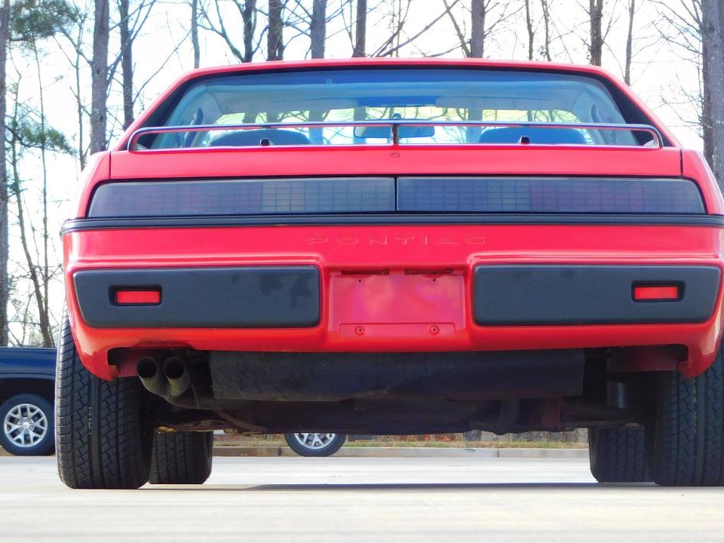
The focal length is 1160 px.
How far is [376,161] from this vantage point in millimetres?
3531

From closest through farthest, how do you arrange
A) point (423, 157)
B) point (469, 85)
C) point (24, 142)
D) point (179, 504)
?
point (179, 504) < point (423, 157) < point (469, 85) < point (24, 142)

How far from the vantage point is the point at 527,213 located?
343cm

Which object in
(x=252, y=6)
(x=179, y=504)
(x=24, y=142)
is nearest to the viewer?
(x=179, y=504)

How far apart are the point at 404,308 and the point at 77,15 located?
22.9m

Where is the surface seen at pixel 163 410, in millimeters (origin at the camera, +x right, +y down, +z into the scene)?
(-747, 523, 4393)

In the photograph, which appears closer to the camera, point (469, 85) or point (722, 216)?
point (722, 216)

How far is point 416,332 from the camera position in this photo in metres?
3.39

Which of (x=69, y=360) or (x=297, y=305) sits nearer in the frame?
(x=297, y=305)

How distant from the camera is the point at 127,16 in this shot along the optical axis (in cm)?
2297

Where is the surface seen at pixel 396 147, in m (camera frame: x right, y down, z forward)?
(0.10, -0.38, 3.56)

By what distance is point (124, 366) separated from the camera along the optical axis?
12.5 feet

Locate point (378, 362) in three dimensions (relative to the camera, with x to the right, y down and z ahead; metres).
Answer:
(0.05, 0.29, 3.67)

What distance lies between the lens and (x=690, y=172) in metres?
3.55

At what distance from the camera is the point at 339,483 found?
639 cm

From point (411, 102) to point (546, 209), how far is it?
1.02 metres

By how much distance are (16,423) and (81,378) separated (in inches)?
380

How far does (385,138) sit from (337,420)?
1.11m

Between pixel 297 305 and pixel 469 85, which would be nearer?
pixel 297 305

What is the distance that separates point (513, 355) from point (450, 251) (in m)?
0.51

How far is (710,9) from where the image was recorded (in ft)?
59.9

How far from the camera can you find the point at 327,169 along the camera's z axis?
11.6ft

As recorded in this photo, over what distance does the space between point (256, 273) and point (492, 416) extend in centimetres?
137
